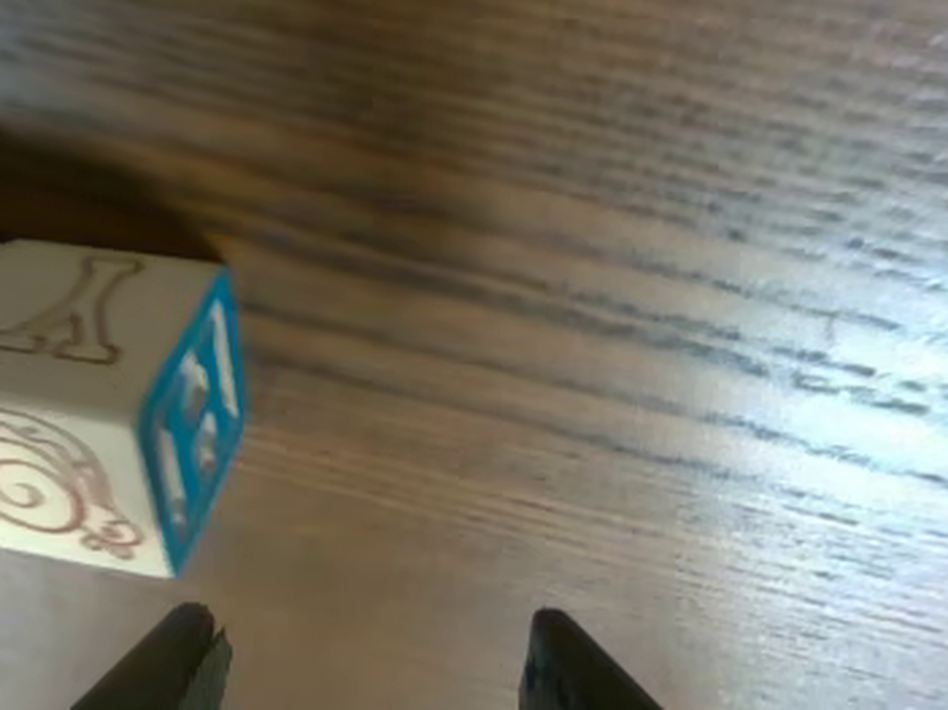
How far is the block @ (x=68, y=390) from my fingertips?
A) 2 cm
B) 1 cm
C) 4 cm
C)
